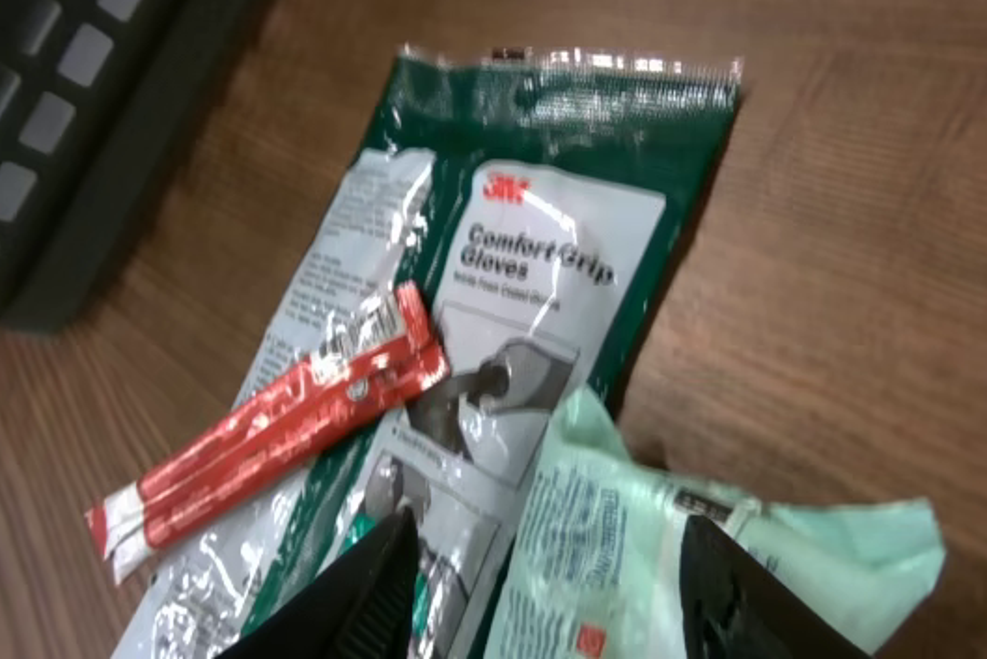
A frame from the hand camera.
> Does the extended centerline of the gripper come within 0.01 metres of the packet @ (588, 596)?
nope
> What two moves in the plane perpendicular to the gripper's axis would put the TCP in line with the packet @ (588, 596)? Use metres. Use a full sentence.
To center the packet @ (588, 596) on the tool axis, the gripper moves 0.008 metres right and 0.027 metres down.
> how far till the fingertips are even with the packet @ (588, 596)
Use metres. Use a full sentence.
Counting only the direction the gripper points, the packet @ (588, 596) is ahead of the jaw tips by 0.013 metres.
